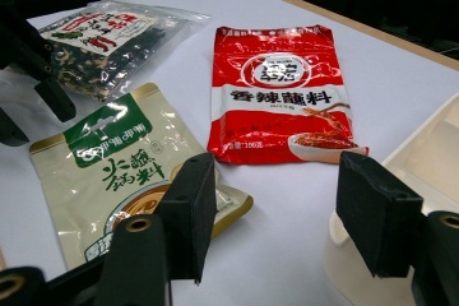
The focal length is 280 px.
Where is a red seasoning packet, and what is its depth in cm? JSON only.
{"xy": [281, 115], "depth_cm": 27.7}
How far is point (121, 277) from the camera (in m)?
0.051
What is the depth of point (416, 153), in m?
0.232
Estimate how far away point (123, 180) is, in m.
0.234
